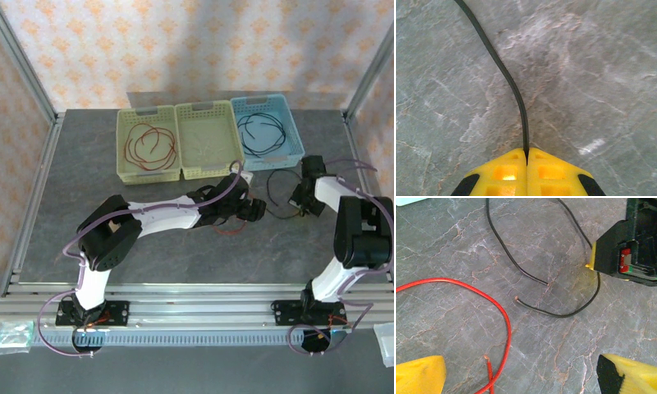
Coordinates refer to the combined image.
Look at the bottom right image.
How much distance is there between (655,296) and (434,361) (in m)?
0.328

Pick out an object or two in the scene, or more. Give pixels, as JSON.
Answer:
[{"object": "red cable", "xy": [508, 327]}]

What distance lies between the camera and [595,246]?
221 mm

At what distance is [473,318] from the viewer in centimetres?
17.4

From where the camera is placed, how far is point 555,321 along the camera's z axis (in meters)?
0.210

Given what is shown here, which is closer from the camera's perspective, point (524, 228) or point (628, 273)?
point (628, 273)

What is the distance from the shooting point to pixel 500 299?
19.1cm

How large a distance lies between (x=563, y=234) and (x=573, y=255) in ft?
0.105

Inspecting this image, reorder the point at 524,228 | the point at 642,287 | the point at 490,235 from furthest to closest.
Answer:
the point at 642,287 > the point at 524,228 > the point at 490,235

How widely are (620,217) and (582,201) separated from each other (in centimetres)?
7.9

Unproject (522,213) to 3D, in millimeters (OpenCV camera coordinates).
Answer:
(-5, -105, 239)

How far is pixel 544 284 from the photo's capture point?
0.717 ft

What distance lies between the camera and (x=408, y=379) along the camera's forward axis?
0.215 feet

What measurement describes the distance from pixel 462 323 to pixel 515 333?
0.172 ft

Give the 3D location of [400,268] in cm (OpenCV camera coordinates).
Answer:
(-11.3, -2.5, 16.0)

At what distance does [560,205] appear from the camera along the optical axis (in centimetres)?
27.3

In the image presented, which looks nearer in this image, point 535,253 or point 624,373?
point 624,373

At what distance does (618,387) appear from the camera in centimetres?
7.6
